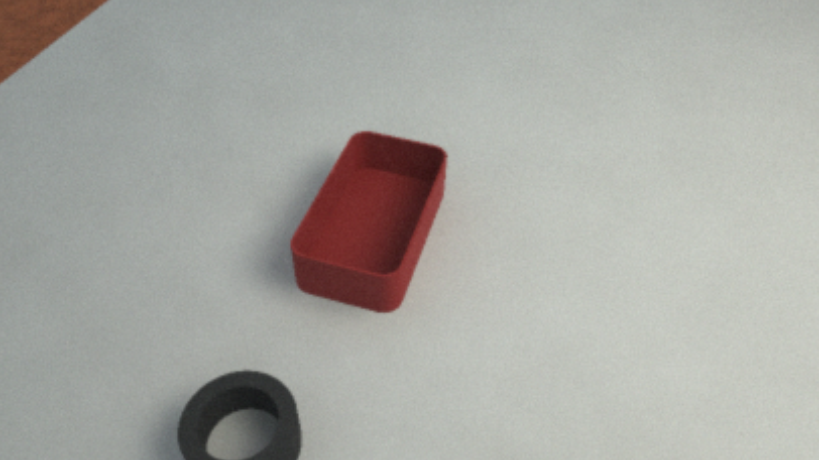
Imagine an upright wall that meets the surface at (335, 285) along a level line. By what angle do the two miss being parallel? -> 0 degrees
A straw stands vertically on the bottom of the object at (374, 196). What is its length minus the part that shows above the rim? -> 1.0 inches
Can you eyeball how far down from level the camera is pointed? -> 47 degrees
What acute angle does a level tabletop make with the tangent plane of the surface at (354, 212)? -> 0 degrees
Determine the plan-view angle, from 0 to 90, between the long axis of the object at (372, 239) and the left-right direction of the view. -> 73 degrees
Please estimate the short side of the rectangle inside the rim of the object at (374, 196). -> 2.1 inches
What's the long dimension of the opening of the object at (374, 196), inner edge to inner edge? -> 3.8 inches
